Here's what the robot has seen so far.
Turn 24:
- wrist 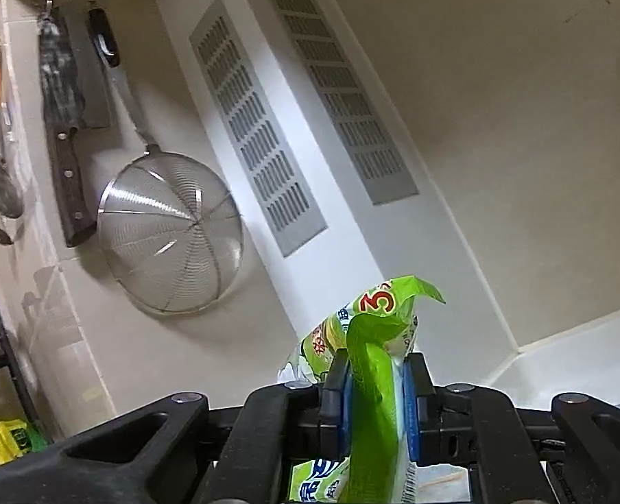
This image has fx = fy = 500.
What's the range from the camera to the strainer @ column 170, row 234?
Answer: about 18.7 inches
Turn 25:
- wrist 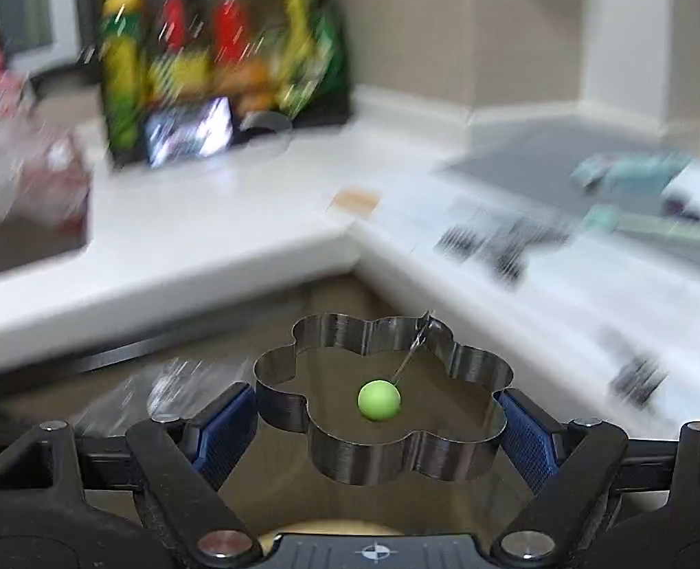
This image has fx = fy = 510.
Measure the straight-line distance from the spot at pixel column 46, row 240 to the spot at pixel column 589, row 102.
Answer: about 29.4 inches
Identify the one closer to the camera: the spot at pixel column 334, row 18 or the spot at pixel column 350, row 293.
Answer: the spot at pixel column 350, row 293
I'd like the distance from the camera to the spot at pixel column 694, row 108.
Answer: about 23.9 inches
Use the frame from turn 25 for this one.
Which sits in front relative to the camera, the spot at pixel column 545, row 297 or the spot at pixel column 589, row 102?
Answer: the spot at pixel column 545, row 297
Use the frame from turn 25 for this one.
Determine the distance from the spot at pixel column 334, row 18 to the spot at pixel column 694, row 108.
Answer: about 23.5 inches
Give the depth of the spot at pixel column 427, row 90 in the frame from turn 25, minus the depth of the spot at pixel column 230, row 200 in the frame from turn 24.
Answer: 5.8 inches
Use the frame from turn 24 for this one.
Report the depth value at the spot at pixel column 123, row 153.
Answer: about 20.5 inches
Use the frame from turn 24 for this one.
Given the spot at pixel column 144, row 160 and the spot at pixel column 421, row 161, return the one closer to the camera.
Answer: the spot at pixel column 144, row 160
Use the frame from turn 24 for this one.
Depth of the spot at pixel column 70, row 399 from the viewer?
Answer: about 21.3 inches
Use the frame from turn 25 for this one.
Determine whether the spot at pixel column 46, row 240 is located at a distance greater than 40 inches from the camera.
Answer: no
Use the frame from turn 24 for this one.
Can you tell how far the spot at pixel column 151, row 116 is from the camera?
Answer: about 22.2 inches
